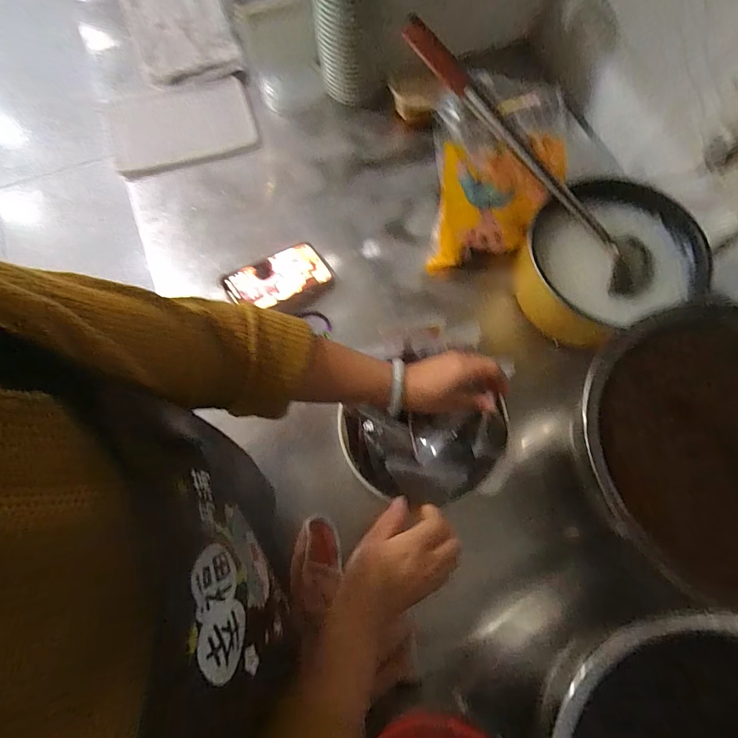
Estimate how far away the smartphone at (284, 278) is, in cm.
61.0
